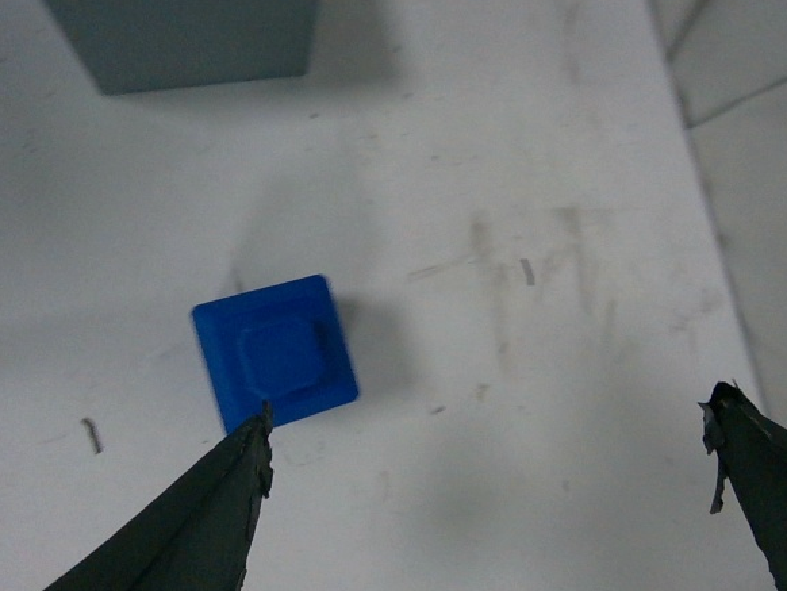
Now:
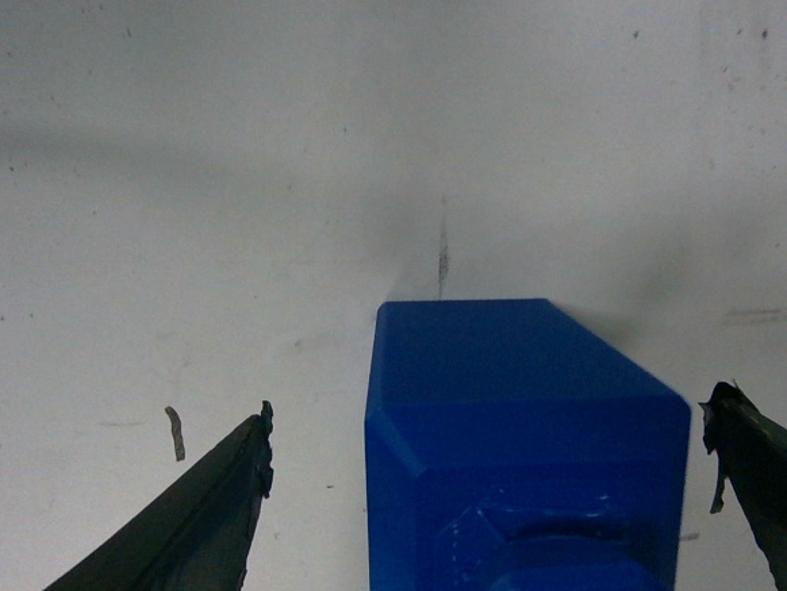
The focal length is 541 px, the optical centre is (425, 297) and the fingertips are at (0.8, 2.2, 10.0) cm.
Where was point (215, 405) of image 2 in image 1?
[116, 408]
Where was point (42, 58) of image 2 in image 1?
out of view
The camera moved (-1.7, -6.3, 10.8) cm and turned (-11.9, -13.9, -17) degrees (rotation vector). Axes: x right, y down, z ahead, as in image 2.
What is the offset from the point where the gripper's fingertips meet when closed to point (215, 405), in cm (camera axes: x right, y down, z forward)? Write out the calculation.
Match in image 1: (116, 408)
Lens distortion: small
Without the rotation = (116, 408) rotated by (11.9, 13.9, 17) degrees = (271, 223)
Parallax in y = 223 - 405 = -182 px
Pixels from centre = 223 - 297 = -74 px
Depth = (focal length * move down - pixels from centre * move ahead) / parallax = (541 * (-6.3) - (-74) * 10.8) / (-182) = (-3408.3 - (-799.2)) / (-182) = -2609.1 / (-182) = 14.3 cm
Right of the camera = (x - centre x) * depth / focal length = (215 - 425) * 14.3 / 541 = -5.6 cm
Down from the camera = (y - centre y) * depth / focal length = (405 - 297) * 14.3 / 541 = 2.9 cm
From the fingertips = (right, down, depth) - fingertips = (-5.6, 2.9, 14.3) - (0.8, 2.2, 10.0) = (-6.4, 0.7, 4.3) cm
Is that point where the fingertips would close? no
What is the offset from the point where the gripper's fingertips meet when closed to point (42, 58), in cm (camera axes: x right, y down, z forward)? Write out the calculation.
Match in image 1: out of view, so can't triangulate
Depth ~ 12.5 cm
Right of the camera ~ -9.0 cm
Down from the camera ~ -5.6 cm
From the fingertips = (right, down, depth) - fingertips = (-9.0, -5.6, 12.5) - (0.8, 2.2, 10.0) = (-9.8, -7.8, 2.5) cm
Is that point where the fingertips would close? no
